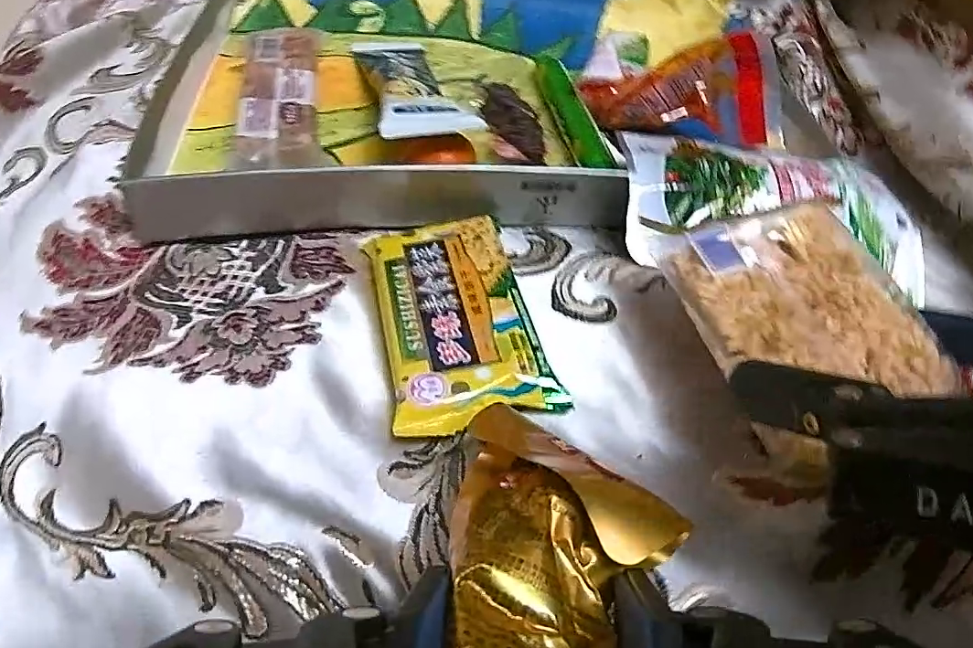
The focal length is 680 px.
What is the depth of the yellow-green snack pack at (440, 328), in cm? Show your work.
Real size ≈ 5.1 cm
Edges: (384, 340), (527, 312)
Apparent size = √((527 - 384)² + (340 - 312)²) = 146 px
Distance from the camera = focal length · real size / apparent size = 680 · 5.1 / 146 = 23.8 cm
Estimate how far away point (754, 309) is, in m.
0.209
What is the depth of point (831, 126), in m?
0.372
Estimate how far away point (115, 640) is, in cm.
14.9
